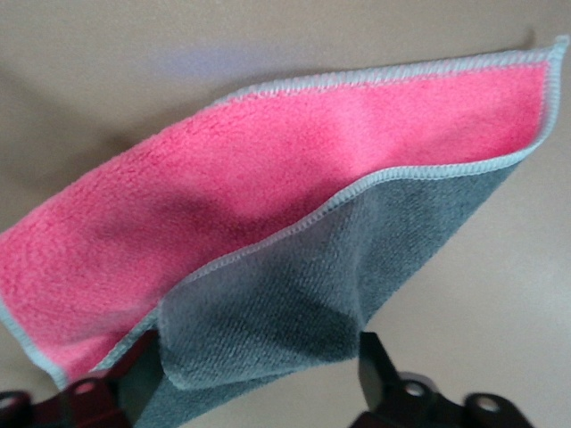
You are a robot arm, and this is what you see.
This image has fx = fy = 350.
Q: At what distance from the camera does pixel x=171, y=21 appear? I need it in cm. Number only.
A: 11.7
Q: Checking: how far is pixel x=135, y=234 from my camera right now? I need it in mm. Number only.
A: 131
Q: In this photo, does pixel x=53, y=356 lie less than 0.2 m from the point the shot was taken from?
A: yep
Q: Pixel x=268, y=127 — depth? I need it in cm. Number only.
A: 13.0
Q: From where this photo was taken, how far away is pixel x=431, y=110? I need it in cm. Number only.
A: 15.2
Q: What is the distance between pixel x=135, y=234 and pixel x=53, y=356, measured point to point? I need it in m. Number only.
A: 0.067
